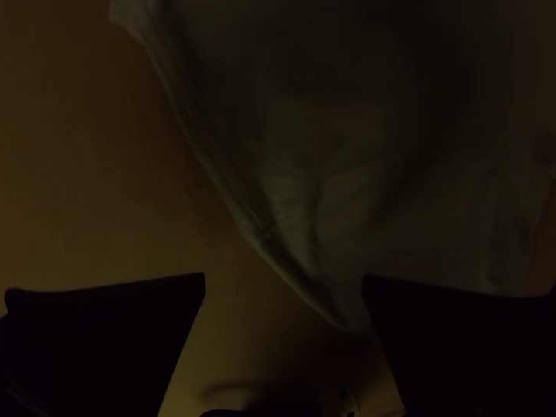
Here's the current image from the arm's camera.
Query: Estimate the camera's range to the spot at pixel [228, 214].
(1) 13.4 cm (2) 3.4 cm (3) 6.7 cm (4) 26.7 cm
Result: 1
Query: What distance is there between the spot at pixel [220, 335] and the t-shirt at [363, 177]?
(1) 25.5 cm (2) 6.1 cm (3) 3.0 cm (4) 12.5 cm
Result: 4
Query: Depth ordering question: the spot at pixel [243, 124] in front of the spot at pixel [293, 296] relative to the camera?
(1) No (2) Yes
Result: 2
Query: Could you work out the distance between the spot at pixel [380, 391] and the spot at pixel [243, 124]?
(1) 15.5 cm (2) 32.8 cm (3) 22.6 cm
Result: 3
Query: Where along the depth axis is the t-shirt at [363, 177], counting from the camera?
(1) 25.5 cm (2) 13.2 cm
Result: 2
